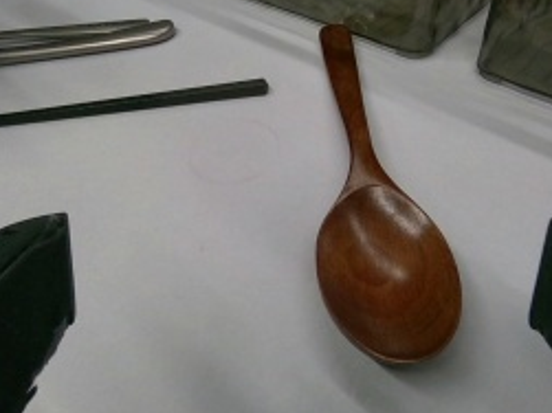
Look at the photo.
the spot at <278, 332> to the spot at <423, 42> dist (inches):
6.1
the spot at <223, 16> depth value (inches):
10.9
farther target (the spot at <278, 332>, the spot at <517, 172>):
spot at <517, 172>
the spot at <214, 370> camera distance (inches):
5.5
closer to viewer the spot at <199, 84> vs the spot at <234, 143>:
spot at <234, 143>
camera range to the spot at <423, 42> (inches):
8.9
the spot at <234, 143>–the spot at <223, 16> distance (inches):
4.4
